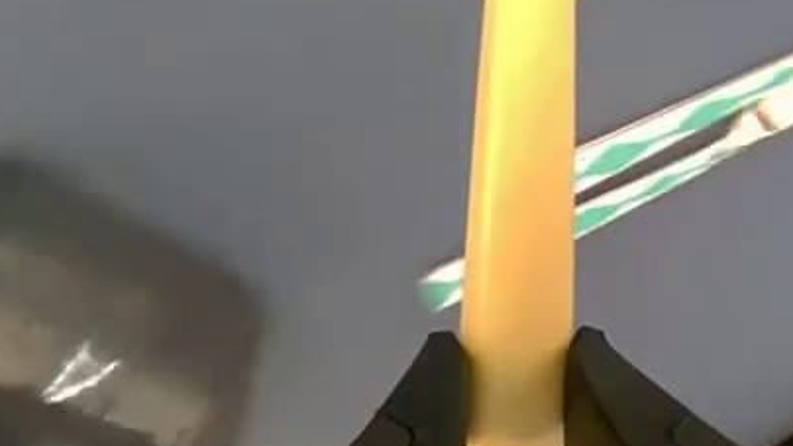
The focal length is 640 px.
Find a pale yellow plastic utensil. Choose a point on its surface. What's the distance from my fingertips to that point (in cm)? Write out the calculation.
Where the fingertips would meet: at (517, 370), depth ≈ 10.9 cm
Pale yellow plastic utensil: at (523, 205), depth ≈ 9.3 cm
Forward = object depth - fingertip depth = 9.3 - 10.9 = -1.6 cm
Right of the fingertips ≈ -0.1 cm
Down from the fingertips ≈ -2.7 cm
Straight-line distance = √(forward² + right² + down²) = √((-1.6)² + (-0.1)² + (-2.7)²) = 3.1 cm
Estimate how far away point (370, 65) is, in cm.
22.9
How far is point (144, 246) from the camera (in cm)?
25.2
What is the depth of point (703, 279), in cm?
27.3
